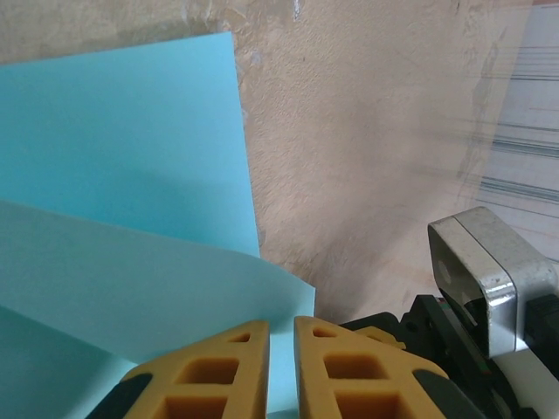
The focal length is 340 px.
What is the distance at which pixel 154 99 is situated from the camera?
75 mm

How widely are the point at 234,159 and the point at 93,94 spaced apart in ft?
0.139

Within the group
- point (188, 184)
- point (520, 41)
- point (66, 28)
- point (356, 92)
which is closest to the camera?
point (66, 28)

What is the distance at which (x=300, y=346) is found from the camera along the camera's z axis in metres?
0.074

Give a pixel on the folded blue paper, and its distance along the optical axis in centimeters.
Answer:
(122, 157), 7.3 centimeters

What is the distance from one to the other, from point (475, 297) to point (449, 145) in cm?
23.4

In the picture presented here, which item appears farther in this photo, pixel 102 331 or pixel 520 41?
pixel 520 41

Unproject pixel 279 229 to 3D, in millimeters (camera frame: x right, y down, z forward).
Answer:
(2, 8, 131)

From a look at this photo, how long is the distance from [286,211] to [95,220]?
7.3 centimetres

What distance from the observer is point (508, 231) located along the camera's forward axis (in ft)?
0.389

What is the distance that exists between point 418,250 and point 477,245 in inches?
8.88

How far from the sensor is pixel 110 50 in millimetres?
67

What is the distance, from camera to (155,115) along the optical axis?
3.01 inches

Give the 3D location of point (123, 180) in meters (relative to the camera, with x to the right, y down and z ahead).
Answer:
(-0.033, -0.006, 0.075)

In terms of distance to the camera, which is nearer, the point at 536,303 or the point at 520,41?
the point at 536,303

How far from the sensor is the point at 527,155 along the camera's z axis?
54.8 cm

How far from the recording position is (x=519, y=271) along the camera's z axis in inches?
4.17

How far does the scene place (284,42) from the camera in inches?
4.15
